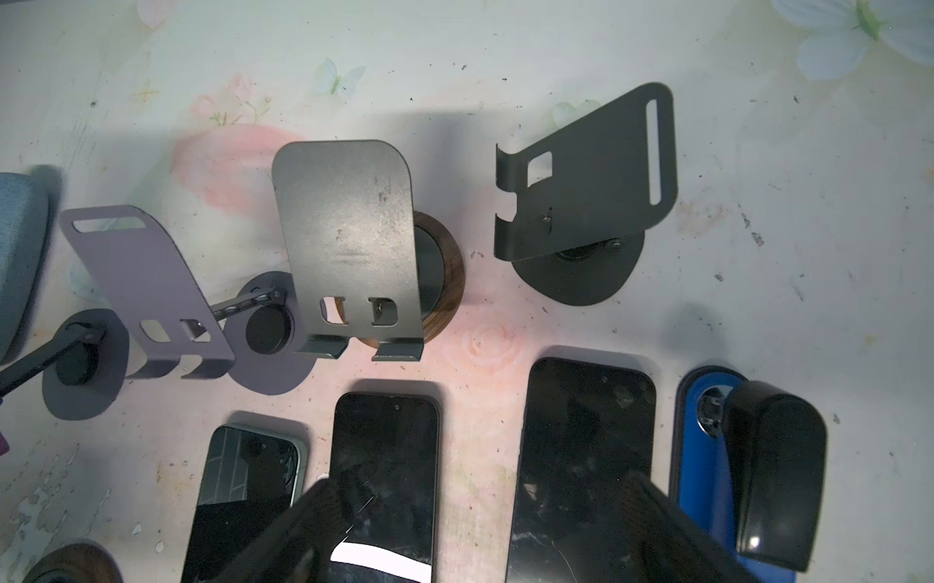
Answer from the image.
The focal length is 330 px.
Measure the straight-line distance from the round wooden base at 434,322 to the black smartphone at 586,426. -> 110 millimeters.
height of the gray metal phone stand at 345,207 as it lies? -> 92 millimeters.
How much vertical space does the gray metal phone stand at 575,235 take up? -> 88 millimeters.
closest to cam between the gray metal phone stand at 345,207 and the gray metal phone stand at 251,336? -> The gray metal phone stand at 345,207.
